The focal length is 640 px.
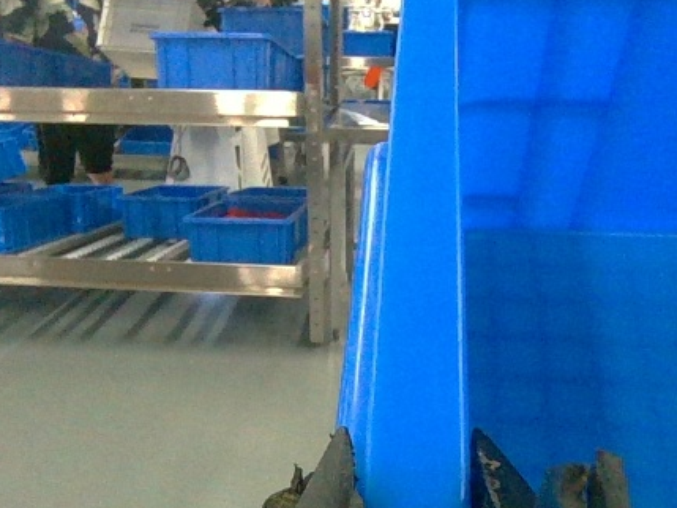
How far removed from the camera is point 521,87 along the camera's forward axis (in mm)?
249

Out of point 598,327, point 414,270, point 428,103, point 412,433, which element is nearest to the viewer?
point 412,433

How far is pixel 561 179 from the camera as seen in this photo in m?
0.29

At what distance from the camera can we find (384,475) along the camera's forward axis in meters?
0.09

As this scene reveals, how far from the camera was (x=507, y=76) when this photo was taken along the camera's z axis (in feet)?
0.80

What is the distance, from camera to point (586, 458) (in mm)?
241

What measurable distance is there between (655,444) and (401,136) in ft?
0.61

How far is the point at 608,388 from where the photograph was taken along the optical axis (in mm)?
259

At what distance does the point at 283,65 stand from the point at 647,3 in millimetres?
1897

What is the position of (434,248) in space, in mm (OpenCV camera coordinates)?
(17, -1, 110)

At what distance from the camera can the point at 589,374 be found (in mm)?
263

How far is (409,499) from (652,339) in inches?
9.01

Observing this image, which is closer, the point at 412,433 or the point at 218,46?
the point at 412,433

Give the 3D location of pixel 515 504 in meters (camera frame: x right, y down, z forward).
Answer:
(0.021, 0.029, 0.072)

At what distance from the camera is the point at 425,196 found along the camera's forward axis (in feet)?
0.39

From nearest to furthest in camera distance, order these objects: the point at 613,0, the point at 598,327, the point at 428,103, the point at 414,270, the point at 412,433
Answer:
the point at 412,433 → the point at 414,270 → the point at 428,103 → the point at 613,0 → the point at 598,327

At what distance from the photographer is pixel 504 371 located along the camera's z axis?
266 millimetres

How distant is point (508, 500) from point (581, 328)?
22.1 centimetres

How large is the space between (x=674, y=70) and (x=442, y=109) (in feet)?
0.49

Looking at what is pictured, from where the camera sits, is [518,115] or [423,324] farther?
[518,115]

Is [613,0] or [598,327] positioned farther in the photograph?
[598,327]

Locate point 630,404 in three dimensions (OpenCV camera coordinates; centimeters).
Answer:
(11.9, 6.2, 25.4)

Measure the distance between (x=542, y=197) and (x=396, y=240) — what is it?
204 millimetres
